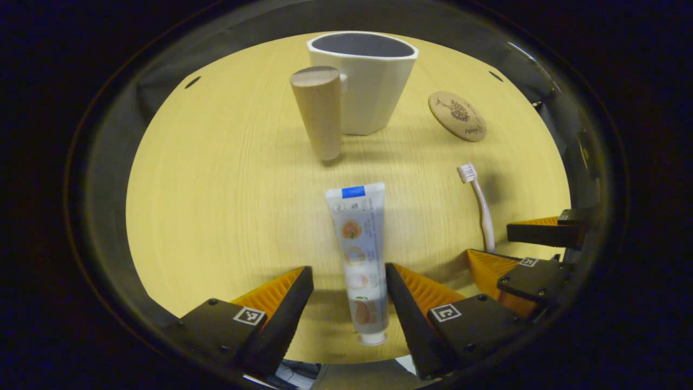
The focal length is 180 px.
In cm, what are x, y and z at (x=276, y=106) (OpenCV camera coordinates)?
(-9.4, -13.8, 19.0)

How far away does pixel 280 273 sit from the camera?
150mm

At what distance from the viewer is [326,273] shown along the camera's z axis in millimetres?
151

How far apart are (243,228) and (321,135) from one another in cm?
13.6

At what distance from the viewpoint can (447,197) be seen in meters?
0.169

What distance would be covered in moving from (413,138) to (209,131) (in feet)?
0.983

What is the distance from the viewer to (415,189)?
171 mm

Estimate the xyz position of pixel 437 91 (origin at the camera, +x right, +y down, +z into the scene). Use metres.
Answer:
(0.147, -0.192, 0.198)

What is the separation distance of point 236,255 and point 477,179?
30.7 cm

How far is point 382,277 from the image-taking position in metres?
0.128

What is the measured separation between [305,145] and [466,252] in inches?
9.05

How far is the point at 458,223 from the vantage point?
16.3cm

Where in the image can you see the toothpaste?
(359, 254)

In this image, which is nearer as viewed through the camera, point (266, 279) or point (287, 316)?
point (287, 316)

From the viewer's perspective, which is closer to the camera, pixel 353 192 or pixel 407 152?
pixel 353 192

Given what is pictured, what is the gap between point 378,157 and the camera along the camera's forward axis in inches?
6.97

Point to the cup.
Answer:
(365, 81)

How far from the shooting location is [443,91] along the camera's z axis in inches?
7.84

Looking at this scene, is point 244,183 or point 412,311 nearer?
point 412,311
